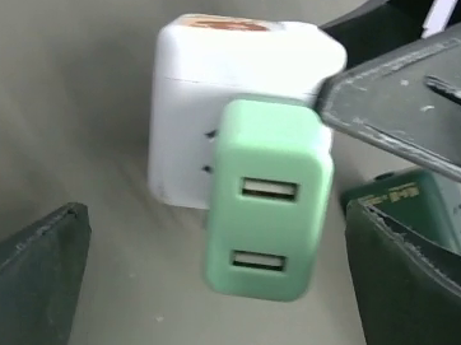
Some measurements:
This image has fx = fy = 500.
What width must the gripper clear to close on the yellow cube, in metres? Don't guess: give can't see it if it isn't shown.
can't see it
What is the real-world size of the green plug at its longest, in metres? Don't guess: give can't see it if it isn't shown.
approximately 0.053 m
